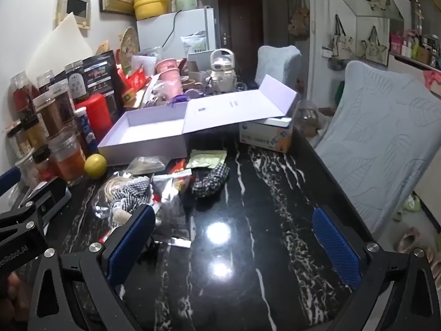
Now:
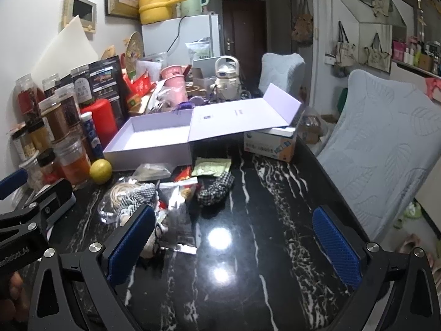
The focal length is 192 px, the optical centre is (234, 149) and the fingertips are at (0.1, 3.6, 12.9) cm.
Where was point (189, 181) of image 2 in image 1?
[183, 173]
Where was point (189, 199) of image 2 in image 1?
[183, 190]
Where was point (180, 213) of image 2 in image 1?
[173, 206]
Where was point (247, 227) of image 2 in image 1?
[243, 219]
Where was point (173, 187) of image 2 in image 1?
[167, 179]
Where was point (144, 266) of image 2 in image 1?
[138, 260]
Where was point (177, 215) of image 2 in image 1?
[170, 208]
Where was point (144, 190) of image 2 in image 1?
[137, 183]
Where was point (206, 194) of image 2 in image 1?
[200, 186]
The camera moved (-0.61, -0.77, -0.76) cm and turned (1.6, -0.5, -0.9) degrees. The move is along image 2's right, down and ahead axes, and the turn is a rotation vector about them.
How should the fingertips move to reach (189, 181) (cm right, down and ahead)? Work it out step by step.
Match in image 1: (183, 173)
Lens distortion: small
Without the rotation = (183, 173) rotated by (-1.6, 0.5, 0.9) degrees = (184, 178)
Disparity in x = 184 - 189 = -5 px, too small to triangulate
Depth by eye ≈ 31.5 cm
Right of the camera ≈ -7.5 cm
Down from the camera ≈ 5.4 cm
Offset = (right, down, depth) - fingertips = (-7.5, 5.4, 31.5) - (0.1, 3.6, 12.9) = (-7.6, 1.8, 18.6) cm
If I closed now, would that point be between the fingertips? no
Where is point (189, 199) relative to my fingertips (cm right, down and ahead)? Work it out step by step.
Match in image 1: (183, 190)
Lens distortion: small
Without the rotation = (183, 190) rotated by (-1.6, 0.5, 0.9) degrees = (184, 195)
Disparity in x = 184 - 189 = -5 px, too small to triangulate
Depth by eye ≈ 28.9 cm
Right of the camera ≈ -7.0 cm
Down from the camera ≈ 7.9 cm
Offset = (right, down, depth) - fingertips = (-7.0, 7.9, 28.9) - (0.1, 3.6, 12.9) = (-7.1, 4.3, 16.0) cm
If I closed now, would that point be between the fingertips? no
